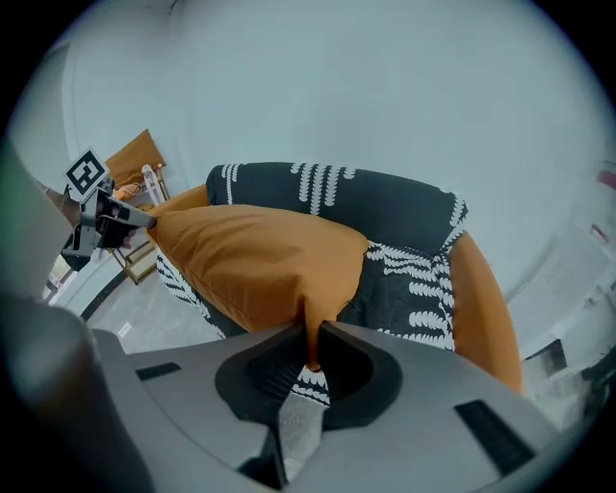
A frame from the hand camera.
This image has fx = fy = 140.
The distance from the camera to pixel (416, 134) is 16 inches.
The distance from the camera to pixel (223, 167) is 34 inches.
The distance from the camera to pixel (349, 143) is 21 inches.
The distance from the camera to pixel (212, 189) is 37 inches.
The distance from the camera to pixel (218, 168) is 35 inches.
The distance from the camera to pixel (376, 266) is 20 inches.
